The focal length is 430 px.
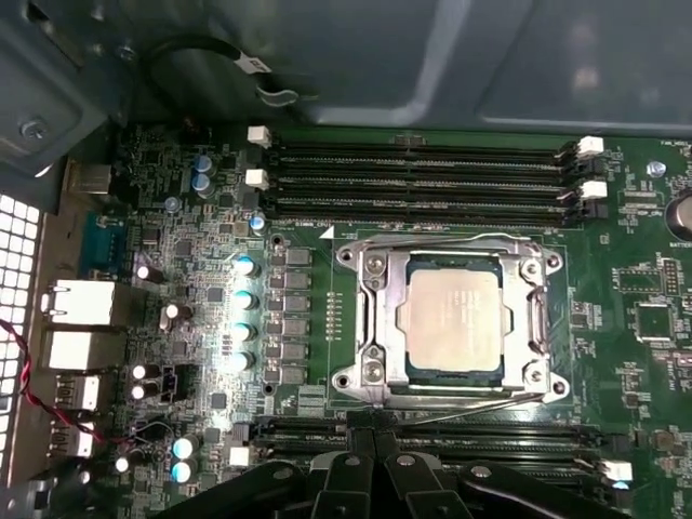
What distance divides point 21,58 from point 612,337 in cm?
24.0

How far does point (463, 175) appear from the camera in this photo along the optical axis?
0.649ft

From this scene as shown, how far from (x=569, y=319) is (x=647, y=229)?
0.058 metres

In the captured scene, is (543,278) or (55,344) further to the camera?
(543,278)

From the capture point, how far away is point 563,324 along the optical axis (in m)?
0.190

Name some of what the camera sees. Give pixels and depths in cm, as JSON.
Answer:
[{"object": "silvery cpu cover", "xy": [374, 313], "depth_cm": 18.7}, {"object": "green motherboard", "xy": [638, 269], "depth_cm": 19.5}]

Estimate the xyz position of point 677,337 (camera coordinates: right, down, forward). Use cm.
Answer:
(14.9, 3.3, 19.0)

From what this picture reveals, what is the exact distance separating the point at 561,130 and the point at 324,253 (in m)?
0.127

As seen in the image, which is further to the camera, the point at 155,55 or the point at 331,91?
the point at 331,91

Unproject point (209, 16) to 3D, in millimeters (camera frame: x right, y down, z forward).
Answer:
(-46, -84, 143)

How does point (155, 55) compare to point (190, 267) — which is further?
point (190, 267)

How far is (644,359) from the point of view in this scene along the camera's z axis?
0.188 m

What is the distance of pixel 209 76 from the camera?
0.559ft

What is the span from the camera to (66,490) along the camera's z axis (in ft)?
0.555

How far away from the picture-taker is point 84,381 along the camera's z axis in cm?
17.1

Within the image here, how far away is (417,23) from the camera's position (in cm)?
14.3

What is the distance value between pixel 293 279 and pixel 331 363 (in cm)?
4.0

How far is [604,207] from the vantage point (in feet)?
0.593
